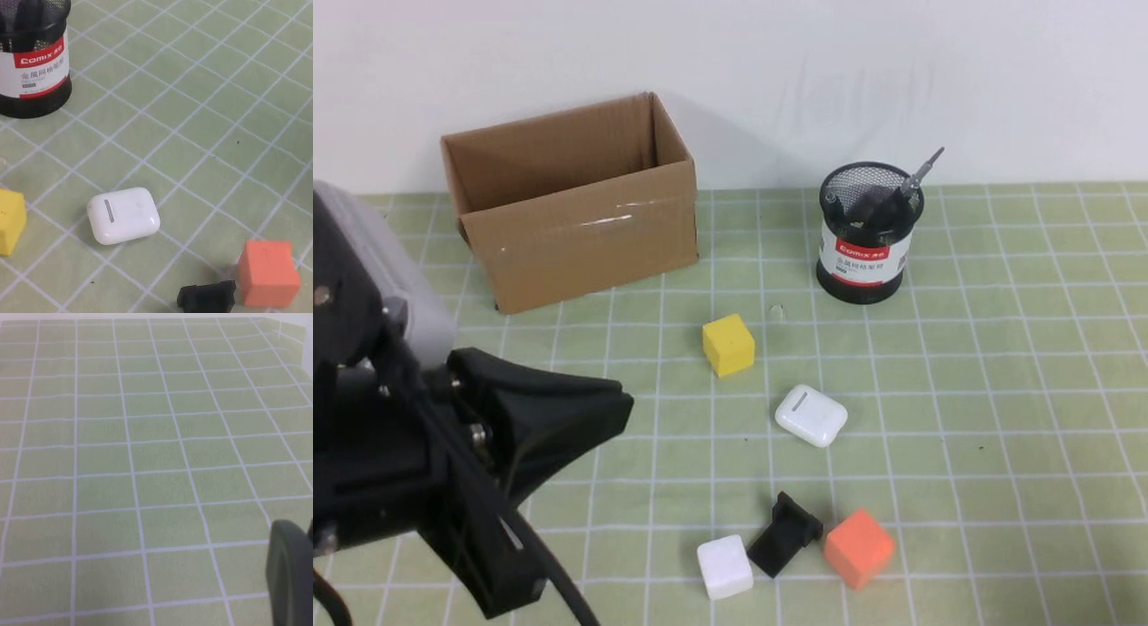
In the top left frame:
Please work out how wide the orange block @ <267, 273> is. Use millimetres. 48 millimetres.
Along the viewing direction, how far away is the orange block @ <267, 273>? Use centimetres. 40.3 centimetres.
